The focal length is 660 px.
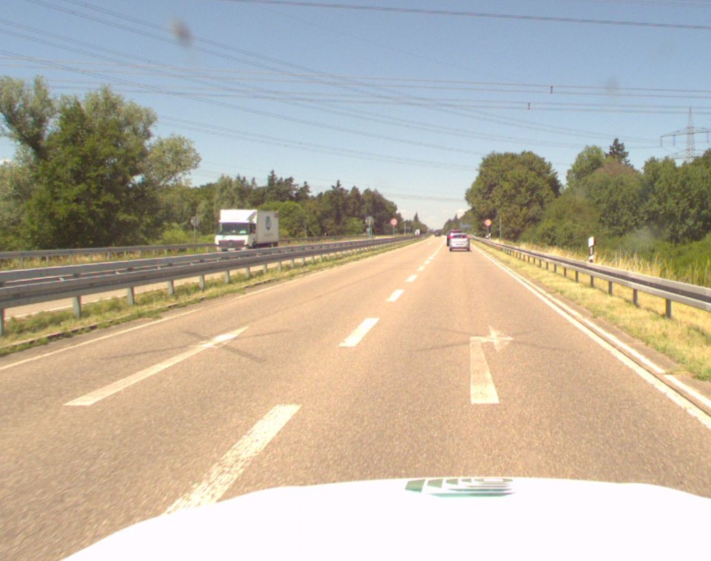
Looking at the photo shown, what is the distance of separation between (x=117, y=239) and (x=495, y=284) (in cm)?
4416

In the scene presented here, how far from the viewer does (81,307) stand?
14.9 meters

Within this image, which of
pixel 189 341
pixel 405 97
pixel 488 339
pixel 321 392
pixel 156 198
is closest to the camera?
pixel 321 392

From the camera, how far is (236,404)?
6.39 metres

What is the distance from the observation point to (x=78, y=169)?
54.0m

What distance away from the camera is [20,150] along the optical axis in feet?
214

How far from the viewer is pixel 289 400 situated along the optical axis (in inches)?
250

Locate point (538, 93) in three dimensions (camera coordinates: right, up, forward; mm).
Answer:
(11851, 11808, 40411)

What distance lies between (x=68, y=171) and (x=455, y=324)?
51.9m

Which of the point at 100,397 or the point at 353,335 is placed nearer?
the point at 100,397

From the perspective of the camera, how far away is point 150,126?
68.0 m

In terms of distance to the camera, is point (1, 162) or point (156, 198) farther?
point (156, 198)

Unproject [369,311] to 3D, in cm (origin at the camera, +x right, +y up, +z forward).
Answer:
(38, -59, 1323)

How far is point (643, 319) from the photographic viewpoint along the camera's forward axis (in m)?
10.2

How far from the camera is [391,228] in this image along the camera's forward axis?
240ft

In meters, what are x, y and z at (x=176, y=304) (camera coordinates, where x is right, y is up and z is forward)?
(-3.69, -0.46, 14.99)

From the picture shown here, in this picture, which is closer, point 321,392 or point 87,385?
point 321,392

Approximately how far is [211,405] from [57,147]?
5416 centimetres

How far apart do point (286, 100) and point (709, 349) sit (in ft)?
135

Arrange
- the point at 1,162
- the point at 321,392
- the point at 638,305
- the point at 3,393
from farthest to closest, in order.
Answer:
the point at 1,162
the point at 638,305
the point at 3,393
the point at 321,392

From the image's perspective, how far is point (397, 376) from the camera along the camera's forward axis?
23.9 feet

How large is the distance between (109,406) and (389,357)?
3.20 metres

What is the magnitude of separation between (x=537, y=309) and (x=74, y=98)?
53.8 m
